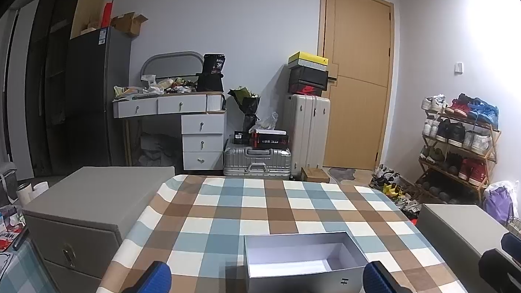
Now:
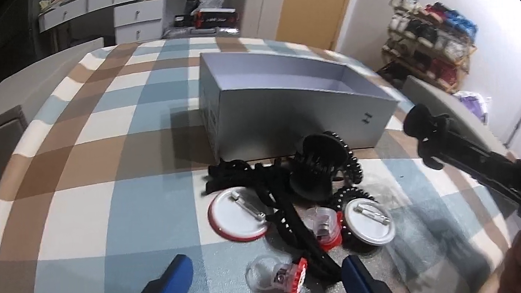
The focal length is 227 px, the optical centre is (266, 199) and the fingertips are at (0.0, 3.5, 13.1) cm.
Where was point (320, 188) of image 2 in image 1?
out of view
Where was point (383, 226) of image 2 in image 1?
out of view
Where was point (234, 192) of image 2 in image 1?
out of view
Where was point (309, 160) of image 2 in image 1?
out of view
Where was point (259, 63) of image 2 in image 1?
[286, 240]
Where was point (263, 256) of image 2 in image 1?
out of view
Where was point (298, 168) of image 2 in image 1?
out of view
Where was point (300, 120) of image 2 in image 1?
[299, 287]
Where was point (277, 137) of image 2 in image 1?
out of view
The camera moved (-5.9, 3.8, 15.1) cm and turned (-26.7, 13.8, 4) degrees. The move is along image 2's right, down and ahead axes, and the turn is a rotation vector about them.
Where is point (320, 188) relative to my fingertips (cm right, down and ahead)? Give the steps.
In image 1: out of view, so can't triangulate
Depth by eye ≈ 15.6 cm
Right of the camera = (x − centre x) × depth ÷ focal length = (320 − 266) × 15.6 ÷ 227 = 3.7 cm
Down from the camera = (y − centre y) × depth ÷ focal length = (188 − 199) × 15.6 ÷ 227 = -0.8 cm
From the fingertips = (right, down, depth) − fingertips = (3.7, -0.8, 15.6) − (0.0, 3.5, 13.1) = (3.7, -4.3, 2.5) cm
Would closing now pinch that exact spot? no
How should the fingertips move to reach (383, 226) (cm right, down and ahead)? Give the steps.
In image 1: out of view, so can't triangulate
Depth by eye ≈ 14.8 cm
Right of the camera ≈ 8.4 cm
Down from the camera ≈ 1.9 cm
From the fingertips = (right, down, depth) − fingertips = (8.4, 1.9, 14.8) − (0.0, 3.5, 13.1) = (8.4, -1.6, 1.7) cm
Would closing now pinch that exact spot? no
